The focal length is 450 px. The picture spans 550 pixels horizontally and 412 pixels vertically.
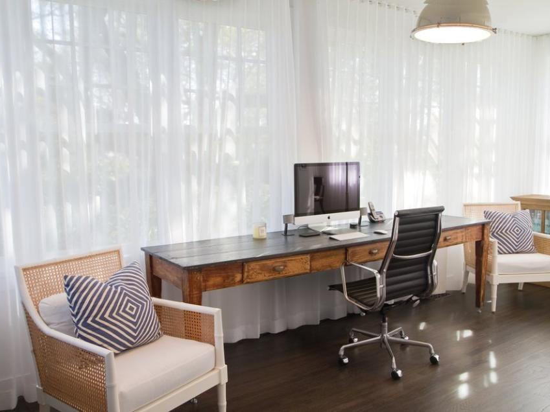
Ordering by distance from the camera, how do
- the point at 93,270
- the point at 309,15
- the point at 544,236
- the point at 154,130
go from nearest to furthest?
1. the point at 93,270
2. the point at 154,130
3. the point at 309,15
4. the point at 544,236

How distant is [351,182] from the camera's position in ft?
11.5

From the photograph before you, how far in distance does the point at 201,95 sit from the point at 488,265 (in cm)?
275

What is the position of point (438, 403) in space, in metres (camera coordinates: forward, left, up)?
(2.43, -0.86, -1.05)

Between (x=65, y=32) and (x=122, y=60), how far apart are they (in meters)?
0.34

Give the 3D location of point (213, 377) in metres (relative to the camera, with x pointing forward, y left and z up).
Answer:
(2.13, 0.29, -0.81)

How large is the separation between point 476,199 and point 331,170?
2194 millimetres

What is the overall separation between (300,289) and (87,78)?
2.13 m

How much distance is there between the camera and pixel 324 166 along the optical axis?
3.33 m

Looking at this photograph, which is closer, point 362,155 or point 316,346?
point 316,346

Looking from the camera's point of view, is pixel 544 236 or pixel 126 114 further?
pixel 544 236

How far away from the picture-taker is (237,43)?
3.14 meters

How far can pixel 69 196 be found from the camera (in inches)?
104

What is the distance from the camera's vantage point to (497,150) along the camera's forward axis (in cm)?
487

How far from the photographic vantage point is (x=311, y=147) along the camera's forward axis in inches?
141

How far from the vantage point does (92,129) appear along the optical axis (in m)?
2.67

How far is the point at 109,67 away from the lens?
270 cm

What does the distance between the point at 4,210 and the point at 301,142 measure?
2072mm

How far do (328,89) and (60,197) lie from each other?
2093mm

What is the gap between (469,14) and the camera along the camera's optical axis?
2.43m

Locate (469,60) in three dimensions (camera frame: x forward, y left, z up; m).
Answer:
(4.51, -1.91, 1.43)

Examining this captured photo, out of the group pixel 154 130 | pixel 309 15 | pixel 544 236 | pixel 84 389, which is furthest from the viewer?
pixel 544 236
